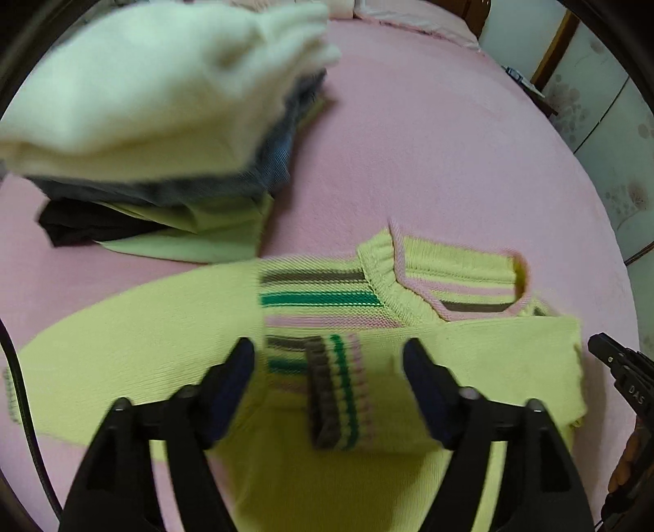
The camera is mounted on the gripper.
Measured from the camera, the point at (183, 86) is 0.066 metres away.
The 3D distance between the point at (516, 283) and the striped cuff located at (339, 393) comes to 0.166 metres.
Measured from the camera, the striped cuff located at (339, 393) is 0.124 metres away.
